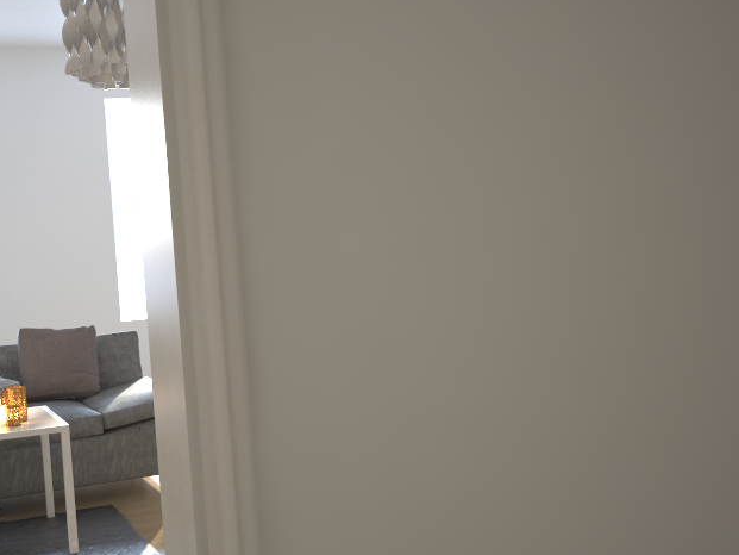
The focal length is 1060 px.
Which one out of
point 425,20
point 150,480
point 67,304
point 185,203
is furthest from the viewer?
point 67,304

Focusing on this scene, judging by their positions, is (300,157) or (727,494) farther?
(727,494)

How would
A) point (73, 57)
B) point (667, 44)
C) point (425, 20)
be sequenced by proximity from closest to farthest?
point (425, 20) < point (667, 44) < point (73, 57)

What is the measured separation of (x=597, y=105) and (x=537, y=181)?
0.12 m

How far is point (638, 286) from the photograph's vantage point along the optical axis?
1.24 m

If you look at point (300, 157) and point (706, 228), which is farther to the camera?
point (706, 228)

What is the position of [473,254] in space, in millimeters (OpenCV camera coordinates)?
(112, -25, 1145)

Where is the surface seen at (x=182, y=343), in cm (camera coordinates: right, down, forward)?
(-18, 6, 102)

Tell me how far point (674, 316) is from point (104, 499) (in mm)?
4227

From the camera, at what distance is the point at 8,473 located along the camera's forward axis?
15.6ft

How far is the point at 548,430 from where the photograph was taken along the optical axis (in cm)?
118

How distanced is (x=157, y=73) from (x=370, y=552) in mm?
530

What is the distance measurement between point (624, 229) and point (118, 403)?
165 inches

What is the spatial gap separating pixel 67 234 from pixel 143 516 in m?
3.76

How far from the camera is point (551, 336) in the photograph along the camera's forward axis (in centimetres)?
119

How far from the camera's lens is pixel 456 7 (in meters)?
1.14

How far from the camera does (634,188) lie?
1235mm

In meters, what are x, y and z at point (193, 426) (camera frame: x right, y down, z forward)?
(-0.17, 0.14, 1.02)

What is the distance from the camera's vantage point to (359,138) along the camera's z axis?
1093 millimetres

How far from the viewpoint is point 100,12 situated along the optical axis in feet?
11.4

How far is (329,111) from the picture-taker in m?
1.08

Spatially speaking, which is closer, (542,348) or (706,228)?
(542,348)

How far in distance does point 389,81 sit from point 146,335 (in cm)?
727
